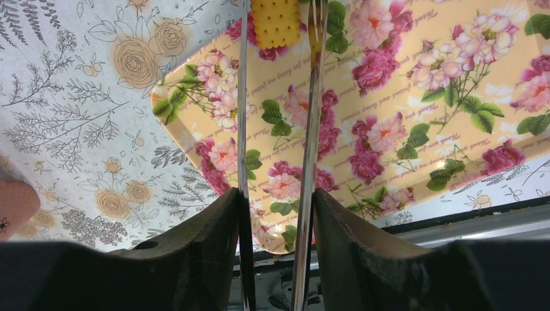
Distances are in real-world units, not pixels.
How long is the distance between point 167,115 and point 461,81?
250 millimetres

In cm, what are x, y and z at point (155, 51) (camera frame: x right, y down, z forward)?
(-10.6, -9.3, 24.1)

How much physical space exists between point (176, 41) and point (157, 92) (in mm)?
46

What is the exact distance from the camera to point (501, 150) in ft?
0.793

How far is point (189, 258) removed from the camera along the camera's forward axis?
0.064 meters

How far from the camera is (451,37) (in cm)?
20.7

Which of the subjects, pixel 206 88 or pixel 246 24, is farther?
pixel 206 88

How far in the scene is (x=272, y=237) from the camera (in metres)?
0.314

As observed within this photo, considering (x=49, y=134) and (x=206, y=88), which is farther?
(x=49, y=134)

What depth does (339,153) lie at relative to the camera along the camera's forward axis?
0.259m

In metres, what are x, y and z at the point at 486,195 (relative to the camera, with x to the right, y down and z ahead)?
(0.201, 0.035, 0.267)

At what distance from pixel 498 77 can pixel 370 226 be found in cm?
20.8

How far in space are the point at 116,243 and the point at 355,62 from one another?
35.1cm

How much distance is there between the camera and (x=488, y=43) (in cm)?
20.6

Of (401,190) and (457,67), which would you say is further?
(401,190)

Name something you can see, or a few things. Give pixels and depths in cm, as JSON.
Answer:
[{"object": "yellow cookie", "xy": [275, 23], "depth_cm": 20.4}, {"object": "floral cloth", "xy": [421, 129], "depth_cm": 24.1}]

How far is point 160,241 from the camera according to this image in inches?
3.09

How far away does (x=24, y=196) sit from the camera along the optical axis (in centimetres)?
31.6
